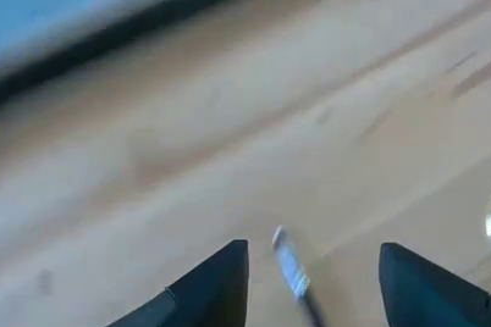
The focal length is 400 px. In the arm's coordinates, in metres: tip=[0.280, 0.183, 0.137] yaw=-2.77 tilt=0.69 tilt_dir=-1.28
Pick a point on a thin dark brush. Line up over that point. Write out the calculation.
Thin dark brush: at (307, 300)
Spot straight below the gripper: (288, 300)
Error right in the picture: about 0.011 m
Error up in the picture: about 0.000 m
Picture right, in the arm's axes = (cos(yaw), sin(yaw)) = (cos(-2.77), sin(-2.77)) = (-0.932, -0.363)
Picture up, in the arm's axes = (-sin(yaw), cos(yaw)) = (0.363, -0.932)
Move = error right * picture right + error up * picture up = 0.011 * (-0.932, -0.363) + 0.000 * (0.363, -0.932) = (-0.010, -0.004) m
Goal = tip + move = (0.280, 0.183) + (-0.010, -0.004) = (0.270, 0.179) m
Distance to move = sqrt((-0.010)^2 + (-0.004)^2) = 0.011 m
Lined up before the move (within 0.02 m)? 0.011 < 0.02, so yes
